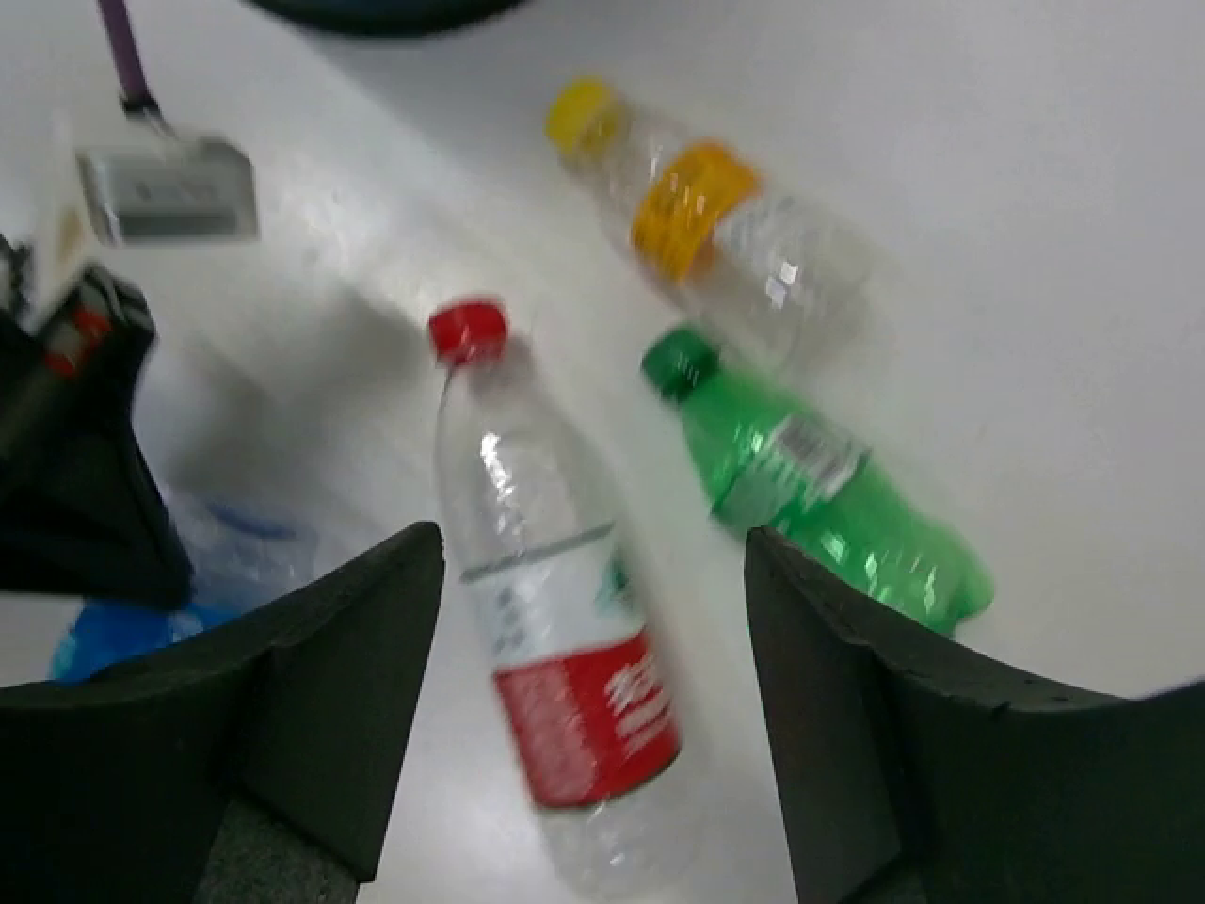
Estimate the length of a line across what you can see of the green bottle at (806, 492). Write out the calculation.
Actual size ~ 14.7 cm
Endpoints: (664, 398), (980, 609)
Apparent size = sqrt((980 - 664)**2 + (609 - 398)**2) = 380 px
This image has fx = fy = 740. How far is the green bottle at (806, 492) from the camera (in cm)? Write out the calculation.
Depth = focal length * actual size / apparent size = 740 * 14.7 / 380 = 28.6 cm
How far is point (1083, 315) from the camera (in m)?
0.332
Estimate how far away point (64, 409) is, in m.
0.213
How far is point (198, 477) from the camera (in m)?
0.322
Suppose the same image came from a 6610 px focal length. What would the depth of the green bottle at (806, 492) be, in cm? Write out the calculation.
Depth = focal length * actual size / apparent size = 6610 * 14.7 / 380 = 255.7 cm
